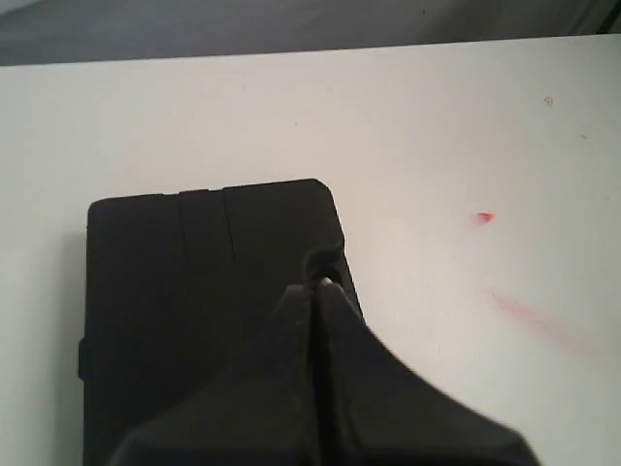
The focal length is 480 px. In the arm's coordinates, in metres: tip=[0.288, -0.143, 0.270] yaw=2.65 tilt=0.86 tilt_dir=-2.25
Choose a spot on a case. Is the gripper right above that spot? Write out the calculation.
Case: at (176, 292)
Spot straight below the gripper: (232, 425)
Gap right in the picture ≈ -0.052 m
Gap up in the picture ≈ 0.089 m
Picture right, in the arm's axes = (cos(yaw), sin(yaw)) = (cos(2.65), sin(2.65)) = (-0.882, 0.472)
Picture up, in the arm's axes = (-sin(yaw), cos(yaw)) = (-0.472, -0.882)
Move = gap right · picture right + gap up · picture up = -0.052 · (-0.882, 0.472) + 0.089 · (-0.472, -0.882) = (0.004, -0.103) m
Target = tip + move = (0.288, -0.143) + (0.004, -0.103) = (0.292, -0.246) m
Distance to move = √(0.004² + (-0.103)²) = 0.103 m
Lined up (within 0.02 m)? 0.103 ≥ 0.02, so no
